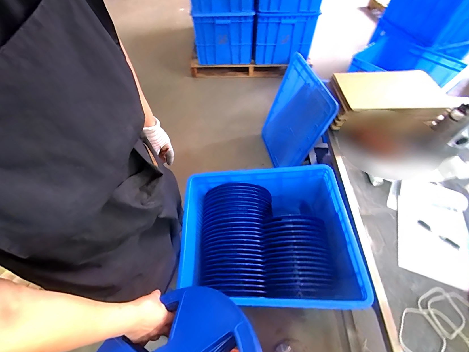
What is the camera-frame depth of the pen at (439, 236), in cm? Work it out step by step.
Edges: (417, 220), (459, 249)
Real size across the view ~ 16.8 cm
Size in pixels = sqrt((459 - 417)**2 + (249 - 220)**2) = 51 px
Focal length ~ 220 px
Depth = focal length * real size / size in pixels = 220 * 16.8 / 51 = 72.5 cm
